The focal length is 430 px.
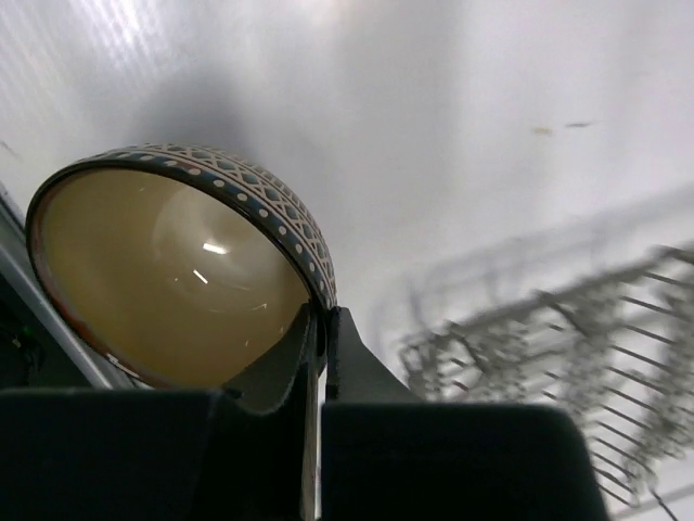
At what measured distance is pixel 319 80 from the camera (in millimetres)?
206

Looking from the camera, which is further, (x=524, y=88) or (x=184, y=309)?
(x=524, y=88)

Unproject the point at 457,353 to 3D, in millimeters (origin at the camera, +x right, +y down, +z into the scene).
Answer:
(87, 70, 330)

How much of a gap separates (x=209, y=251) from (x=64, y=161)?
0.087 meters

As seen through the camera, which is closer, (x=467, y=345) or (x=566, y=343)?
(x=467, y=345)

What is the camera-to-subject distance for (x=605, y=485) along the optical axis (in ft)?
1.752

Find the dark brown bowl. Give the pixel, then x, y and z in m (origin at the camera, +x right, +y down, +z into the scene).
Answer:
(162, 272), at (-0.081, 0.004, 0.187)

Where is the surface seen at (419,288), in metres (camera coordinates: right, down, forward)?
(0.051, 0.017, 0.291)

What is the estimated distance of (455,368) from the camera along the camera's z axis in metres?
0.340

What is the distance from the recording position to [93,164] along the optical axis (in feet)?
0.397

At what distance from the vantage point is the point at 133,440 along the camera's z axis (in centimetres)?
3.1

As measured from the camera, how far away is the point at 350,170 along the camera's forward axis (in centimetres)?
23.5

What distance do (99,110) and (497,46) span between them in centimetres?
19.6

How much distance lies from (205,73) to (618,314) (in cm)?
35.2

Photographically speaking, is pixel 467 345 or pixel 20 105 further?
pixel 467 345

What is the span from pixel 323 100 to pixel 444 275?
0.142 meters

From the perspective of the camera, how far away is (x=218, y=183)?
0.395ft

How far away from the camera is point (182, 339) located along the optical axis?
190mm
